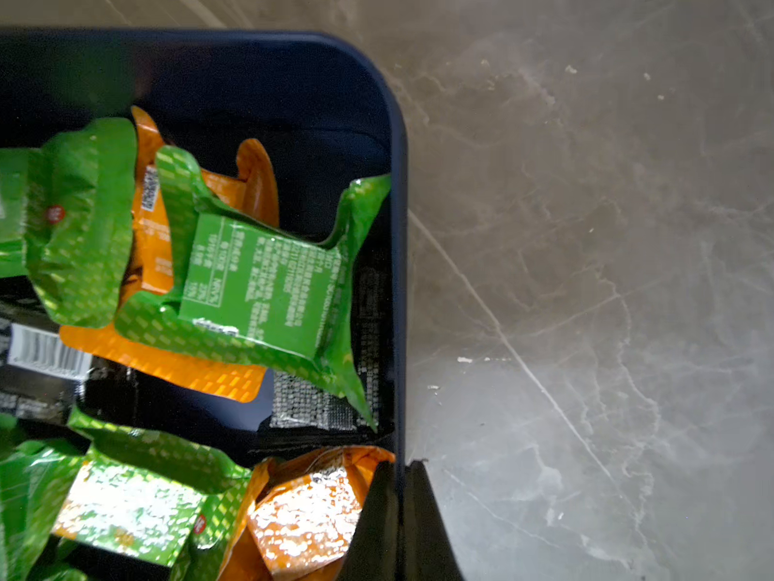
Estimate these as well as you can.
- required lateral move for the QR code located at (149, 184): left
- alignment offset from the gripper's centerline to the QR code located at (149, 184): 7.3 centimeters left, 7.1 centimeters up
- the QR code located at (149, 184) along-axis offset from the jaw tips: 3.9 centimeters
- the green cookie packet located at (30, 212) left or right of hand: left
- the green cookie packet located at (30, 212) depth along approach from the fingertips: 3.5 centimeters
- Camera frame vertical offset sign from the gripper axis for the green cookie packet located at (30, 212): up
